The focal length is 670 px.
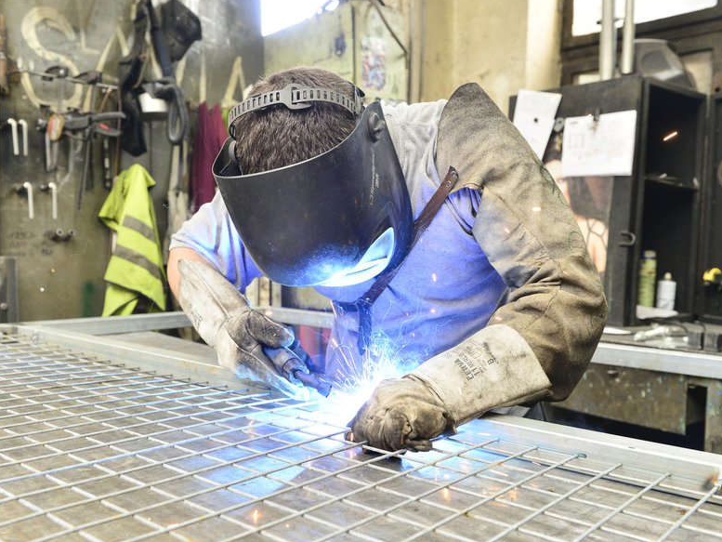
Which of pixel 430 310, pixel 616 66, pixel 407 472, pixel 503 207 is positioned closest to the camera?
pixel 407 472

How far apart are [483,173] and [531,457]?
0.60m

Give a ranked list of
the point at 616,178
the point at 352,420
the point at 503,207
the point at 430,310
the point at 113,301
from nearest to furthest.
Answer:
the point at 352,420, the point at 503,207, the point at 430,310, the point at 616,178, the point at 113,301

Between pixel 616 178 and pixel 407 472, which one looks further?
pixel 616 178

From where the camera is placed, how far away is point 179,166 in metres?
4.52

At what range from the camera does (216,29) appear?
16.0 feet

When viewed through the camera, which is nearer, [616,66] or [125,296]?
[616,66]

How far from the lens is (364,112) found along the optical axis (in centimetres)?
117

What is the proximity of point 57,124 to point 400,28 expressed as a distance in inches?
82.0

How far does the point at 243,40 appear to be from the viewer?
5009mm

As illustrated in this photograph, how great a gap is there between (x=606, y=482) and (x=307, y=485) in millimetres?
371

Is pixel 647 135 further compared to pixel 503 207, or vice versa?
pixel 647 135

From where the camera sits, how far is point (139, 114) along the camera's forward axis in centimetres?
421

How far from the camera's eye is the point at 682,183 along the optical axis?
9.78 feet

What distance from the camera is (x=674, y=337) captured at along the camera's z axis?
2.46 meters

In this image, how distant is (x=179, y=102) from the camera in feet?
13.5

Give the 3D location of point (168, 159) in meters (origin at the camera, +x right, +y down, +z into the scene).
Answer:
(-1.31, -0.76, 4.58)

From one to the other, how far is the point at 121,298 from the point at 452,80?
244 cm

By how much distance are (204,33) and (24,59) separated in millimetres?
1269

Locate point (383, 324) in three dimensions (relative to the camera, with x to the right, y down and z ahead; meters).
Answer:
(0.05, 0.13, 1.61)

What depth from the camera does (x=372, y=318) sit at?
161 cm

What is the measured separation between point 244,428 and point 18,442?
31 centimetres

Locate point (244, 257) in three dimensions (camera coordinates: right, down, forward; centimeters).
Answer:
(-32, -4, 186)
